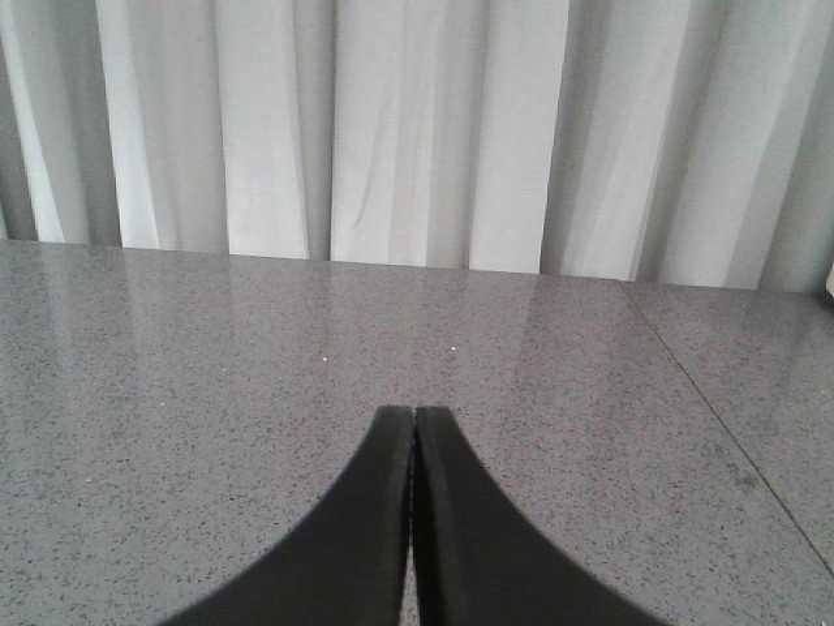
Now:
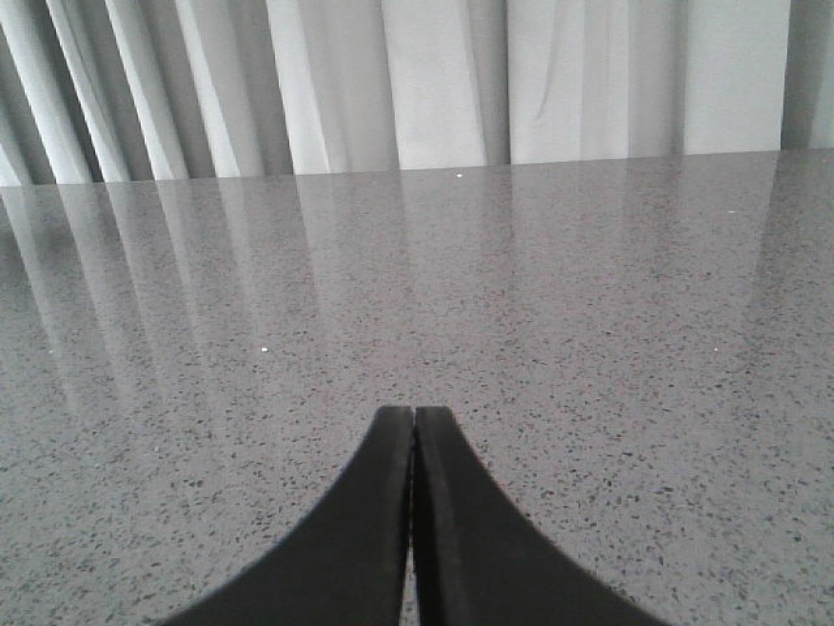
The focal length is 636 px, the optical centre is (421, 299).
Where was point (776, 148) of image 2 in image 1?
[535, 272]
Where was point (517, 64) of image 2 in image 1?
[339, 183]
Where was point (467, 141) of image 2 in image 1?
[292, 237]
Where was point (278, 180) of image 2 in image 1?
[104, 250]
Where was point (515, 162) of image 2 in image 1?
[334, 259]
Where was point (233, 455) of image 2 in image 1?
[68, 589]
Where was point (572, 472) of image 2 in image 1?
hidden
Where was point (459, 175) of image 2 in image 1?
[283, 264]
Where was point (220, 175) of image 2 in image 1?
[43, 239]
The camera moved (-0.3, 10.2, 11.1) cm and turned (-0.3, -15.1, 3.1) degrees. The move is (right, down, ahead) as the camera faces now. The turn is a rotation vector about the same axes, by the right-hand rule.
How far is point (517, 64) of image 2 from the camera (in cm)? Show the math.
Match in image 1: (339, 183)
Lens distortion: small
Corrected for the turn = (339, 183) rotated by (0.3, 15.1, -3.1) degrees = (501, 180)
Shift in y = 180 − 64 = 116 px
Pixels from centre = 180 − 299 = -119 px
Depth = (focal length × move down − pixels from centre × move ahead) ÷ shift = (636 × 10.2 − (-119) × 11.1) ÷ 116 = (6487.2 − (-1320.9)) ÷ 116 = 7808.1 ÷ 116 = 67.3 cm
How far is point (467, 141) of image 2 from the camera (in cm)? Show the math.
Match in image 1: (292, 237)
Lens distortion: small
Corrected for the turn = (292, 237) rotated by (0.3, 15.1, -3.1) degrees = (458, 237)
Shift in y = 237 − 141 = 96 px
Pixels from centre = 237 − 299 = -62 px
Depth = (focal length × move down − pixels from centre × move ahead) ÷ shift = (636 × 10.2 − (-62) × 11.1) ÷ 96 = (6487.2 − (-688.2)) ÷ 96 = 7175.4 ÷ 96 = 74.7 cm
